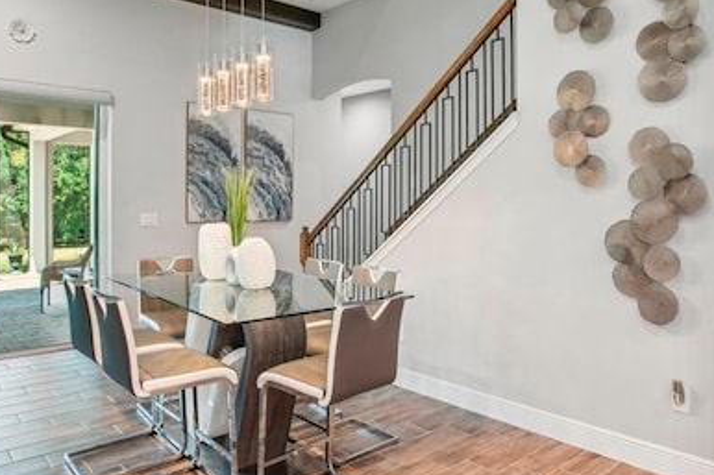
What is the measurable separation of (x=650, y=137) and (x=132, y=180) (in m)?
4.40

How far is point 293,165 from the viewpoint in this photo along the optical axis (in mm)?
6623

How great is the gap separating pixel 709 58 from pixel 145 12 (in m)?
4.79

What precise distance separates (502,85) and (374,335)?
8.68 ft

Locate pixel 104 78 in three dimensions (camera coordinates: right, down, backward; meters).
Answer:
(-2.31, -1.46, -5.23)

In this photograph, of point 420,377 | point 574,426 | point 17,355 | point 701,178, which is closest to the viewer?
point 701,178

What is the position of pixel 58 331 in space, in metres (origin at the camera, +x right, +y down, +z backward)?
(-2.74, 0.86, -5.35)

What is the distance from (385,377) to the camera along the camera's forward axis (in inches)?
108

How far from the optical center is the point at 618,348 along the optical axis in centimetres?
307

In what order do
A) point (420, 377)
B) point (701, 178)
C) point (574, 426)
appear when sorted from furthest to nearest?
point (420, 377), point (574, 426), point (701, 178)

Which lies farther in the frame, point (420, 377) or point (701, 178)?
point (420, 377)

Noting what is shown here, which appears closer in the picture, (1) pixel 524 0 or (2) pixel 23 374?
(1) pixel 524 0

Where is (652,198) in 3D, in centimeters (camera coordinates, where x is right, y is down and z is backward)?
(147, -20, -286)

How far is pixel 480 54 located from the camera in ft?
16.2

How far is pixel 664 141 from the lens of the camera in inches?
111

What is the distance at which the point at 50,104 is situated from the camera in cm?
512

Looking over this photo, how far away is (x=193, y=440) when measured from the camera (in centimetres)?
317

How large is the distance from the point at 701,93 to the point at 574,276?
1.13m

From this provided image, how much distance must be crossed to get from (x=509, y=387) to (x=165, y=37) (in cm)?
449

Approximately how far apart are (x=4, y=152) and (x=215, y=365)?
353 centimetres

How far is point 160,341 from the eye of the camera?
321cm

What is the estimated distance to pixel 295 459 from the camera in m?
3.11

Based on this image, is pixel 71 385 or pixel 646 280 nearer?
pixel 646 280
